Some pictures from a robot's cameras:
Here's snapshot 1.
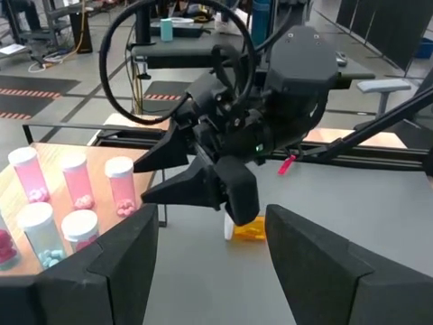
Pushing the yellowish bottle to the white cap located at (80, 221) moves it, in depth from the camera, closer
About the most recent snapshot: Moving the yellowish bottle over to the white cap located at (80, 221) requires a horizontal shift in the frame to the left.
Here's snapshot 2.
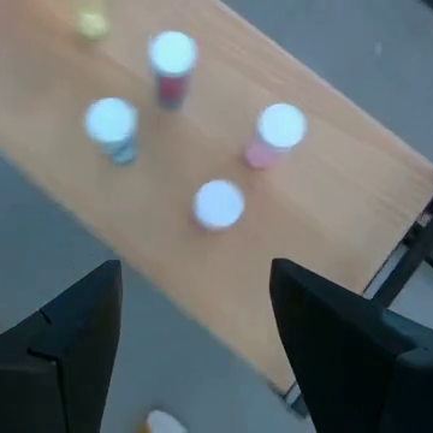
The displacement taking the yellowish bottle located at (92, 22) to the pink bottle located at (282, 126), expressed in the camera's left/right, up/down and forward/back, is 0.119 m to the right, 0.088 m down and 0.057 m back.
